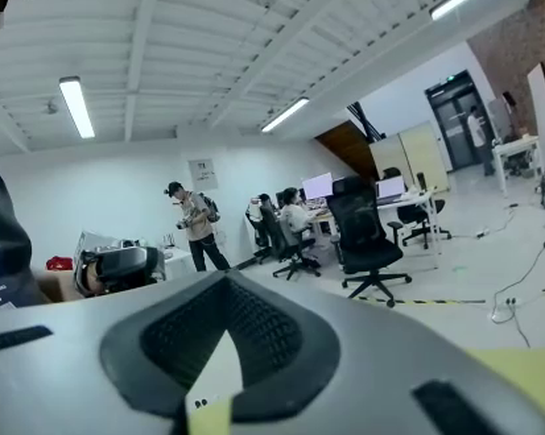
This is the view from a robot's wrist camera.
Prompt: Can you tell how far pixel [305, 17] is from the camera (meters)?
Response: Pixel [305, 17] is at a depth of 1.466m.

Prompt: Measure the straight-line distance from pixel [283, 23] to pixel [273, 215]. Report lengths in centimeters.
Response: The estimated distance from pixel [273, 215] to pixel [283, 23] is 234.1cm.

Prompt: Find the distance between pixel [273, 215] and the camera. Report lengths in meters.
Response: The z-distance from the camera to pixel [273, 215] is 2.682m.

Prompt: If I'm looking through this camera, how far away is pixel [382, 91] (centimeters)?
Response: From where the picture was taken, pixel [382, 91] is about 554.8cm away.

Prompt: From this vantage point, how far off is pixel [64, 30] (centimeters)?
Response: Along the camera's viewing axis, pixel [64, 30] is 59.7cm out.

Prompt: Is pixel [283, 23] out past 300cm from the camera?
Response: No.

